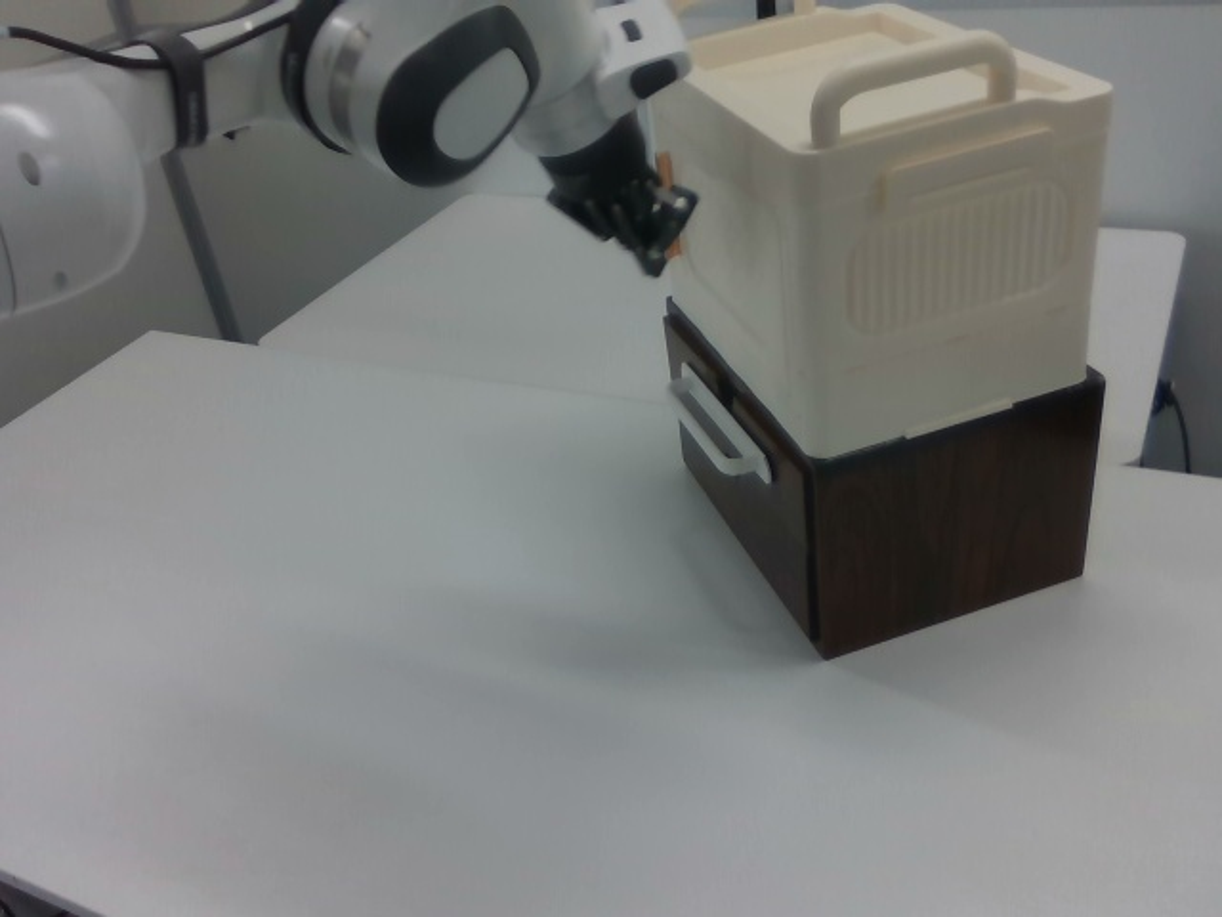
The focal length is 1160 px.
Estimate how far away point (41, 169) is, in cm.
51.5
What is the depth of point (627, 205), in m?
0.848
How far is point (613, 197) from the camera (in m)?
0.852
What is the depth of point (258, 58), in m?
0.698
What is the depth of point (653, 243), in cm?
88.5
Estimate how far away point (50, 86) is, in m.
0.537
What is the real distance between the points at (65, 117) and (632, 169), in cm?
39.0
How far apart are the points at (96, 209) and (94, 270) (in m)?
0.032
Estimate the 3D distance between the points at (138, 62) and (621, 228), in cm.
37.1
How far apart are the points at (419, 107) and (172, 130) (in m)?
0.147
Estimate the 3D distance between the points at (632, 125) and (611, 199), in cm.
7.1
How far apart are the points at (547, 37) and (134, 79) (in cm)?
23.5
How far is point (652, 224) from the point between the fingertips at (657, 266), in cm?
5.3
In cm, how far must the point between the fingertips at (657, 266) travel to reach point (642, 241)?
5.4
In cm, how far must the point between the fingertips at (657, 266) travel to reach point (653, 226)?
5.5
